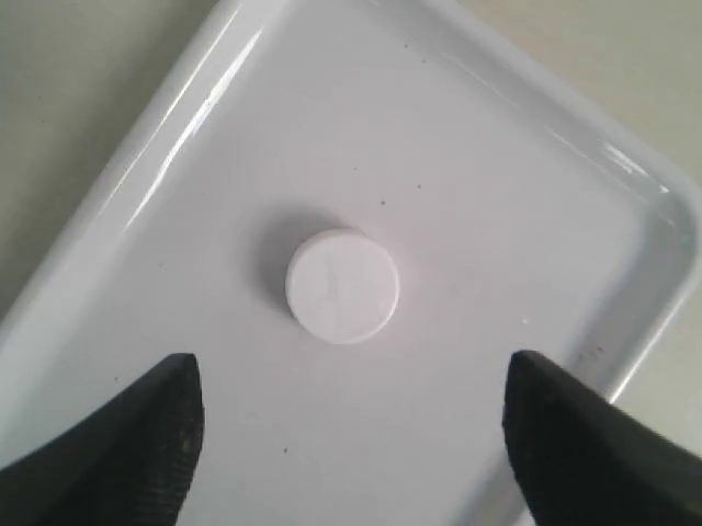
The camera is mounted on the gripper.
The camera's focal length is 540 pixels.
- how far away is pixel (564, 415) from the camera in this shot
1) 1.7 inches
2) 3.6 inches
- 2
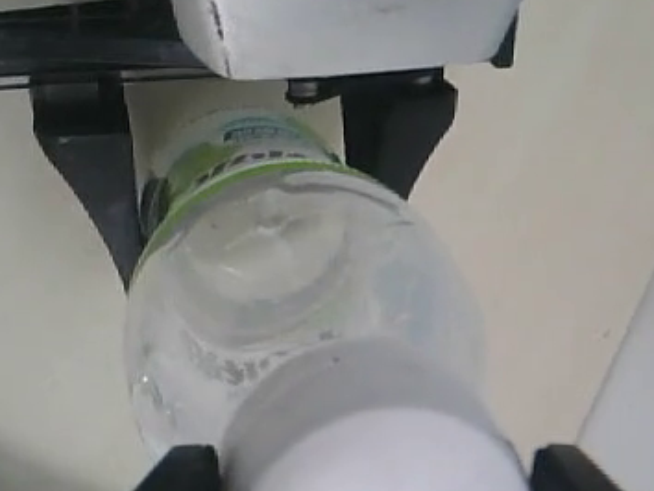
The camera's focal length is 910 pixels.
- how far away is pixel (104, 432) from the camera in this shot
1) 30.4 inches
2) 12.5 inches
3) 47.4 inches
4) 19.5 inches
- 2
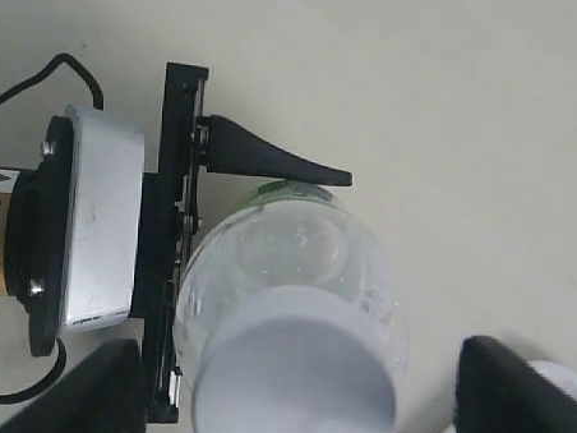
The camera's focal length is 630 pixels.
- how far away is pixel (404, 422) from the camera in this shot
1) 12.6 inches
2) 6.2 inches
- 1
